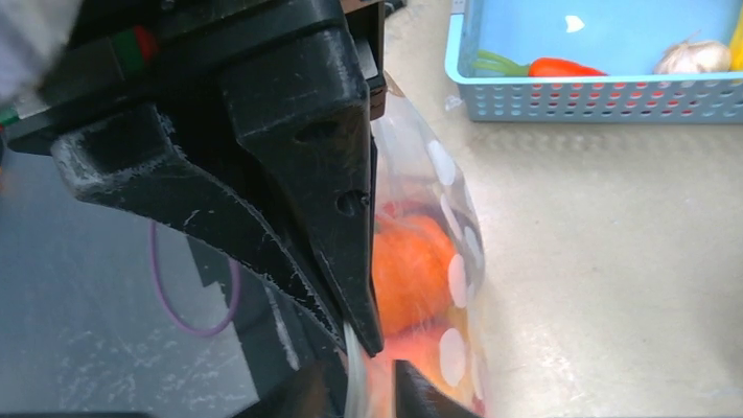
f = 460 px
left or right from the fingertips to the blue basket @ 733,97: Right
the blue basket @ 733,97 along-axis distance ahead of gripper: 9.4 inches
